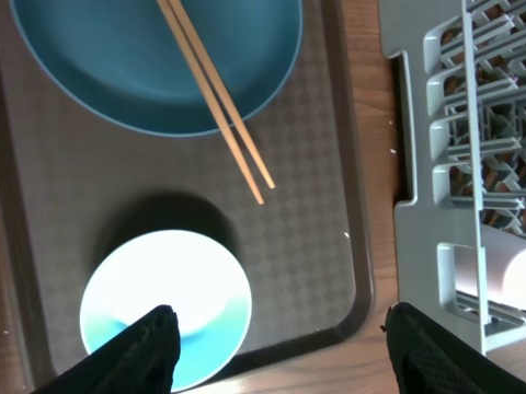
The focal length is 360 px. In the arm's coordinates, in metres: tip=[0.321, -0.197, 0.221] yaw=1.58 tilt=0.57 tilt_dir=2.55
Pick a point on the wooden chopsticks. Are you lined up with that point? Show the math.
Wooden chopsticks: at (221, 122)
Where the gripper would land: (193, 242)
Error right in the image ~ 0.018 m
Error up in the image ~ 0.089 m
Image right, in the arm's axes = (cos(yaw), sin(yaw)) = (cos(1.58), sin(1.58)) = (-0.009, 1.000)
Image up, in the arm's axes = (-sin(yaw), cos(yaw)) = (-1.000, -0.009)
Move = error right * image right + error up * image up = 0.018 * (-0.009, 1.000) + 0.089 * (-1.000, -0.009) = (-0.089, 0.017) m
Goal = tip + move = (0.321, -0.197) + (-0.089, 0.017) = (0.232, -0.180) m
Distance to move = sqrt((-0.089)**2 + 0.017**2) = 0.091 m
Lined up (within 0.02 m)? 0.091 >= 0.02, so no
